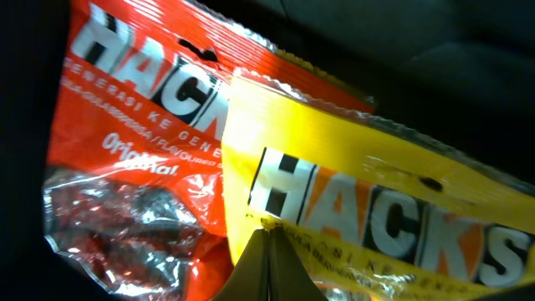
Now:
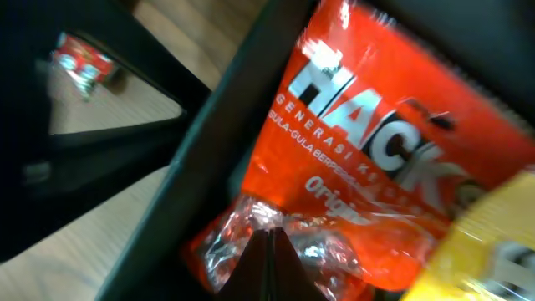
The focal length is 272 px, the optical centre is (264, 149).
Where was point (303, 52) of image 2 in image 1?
[81, 8]
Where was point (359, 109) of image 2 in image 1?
[149, 58]
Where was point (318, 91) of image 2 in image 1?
[103, 48]
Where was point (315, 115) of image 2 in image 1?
[105, 73]
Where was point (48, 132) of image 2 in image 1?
moved
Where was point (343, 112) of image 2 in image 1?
[132, 64]
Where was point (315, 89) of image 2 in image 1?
[100, 46]
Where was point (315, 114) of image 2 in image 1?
[105, 71]
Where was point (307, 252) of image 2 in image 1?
[145, 217]
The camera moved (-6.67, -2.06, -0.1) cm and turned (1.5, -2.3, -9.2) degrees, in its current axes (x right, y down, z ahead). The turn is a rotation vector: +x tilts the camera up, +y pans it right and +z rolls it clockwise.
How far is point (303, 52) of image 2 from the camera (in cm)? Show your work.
In image 1: (81, 8)
Lens distortion: small
Corrected for the turn = (81, 8) rotated by (-1.5, 2.3, 9.2) degrees = (122, -5)
Parallax in x = 122 − 303 = -181 px
Pixels from centre = 122 − 264 = -142 px
Depth = (focal length × move right − pixels from centre × move ahead) / parallax = (272 × (-6.67) − (-142) × (-0.1)) / (-181) = (-1814.24 − 14.2) / (-181) = -1828.44 / (-181) = 10.1 cm
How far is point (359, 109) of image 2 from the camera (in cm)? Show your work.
In image 1: (149, 58)
Lens distortion: small
Corrected for the turn = (149, 58) rotated by (-1.5, 2.3, 9.2) degrees = (178, 51)
Parallax in x = 178 − 359 = -181 px
Pixels from centre = 178 − 264 = -86 px
Depth = (focal length × move right − pixels from centre × move ahead) / parallax = (272 × (-6.67) − (-86) × (-0.1)) / (-181) = (-1814.24 − 8.6) / (-181) = -1822.84 / (-181) = 10.1 cm
